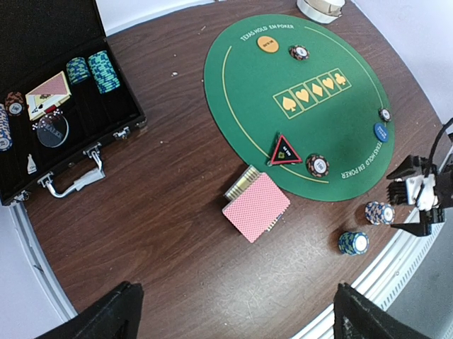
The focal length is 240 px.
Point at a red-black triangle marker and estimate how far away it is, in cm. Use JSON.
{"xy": [285, 155], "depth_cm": 40.8}
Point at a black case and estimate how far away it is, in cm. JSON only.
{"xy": [46, 33], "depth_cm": 27.2}
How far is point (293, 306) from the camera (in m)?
0.363
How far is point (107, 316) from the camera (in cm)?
6.7
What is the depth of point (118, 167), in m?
0.355
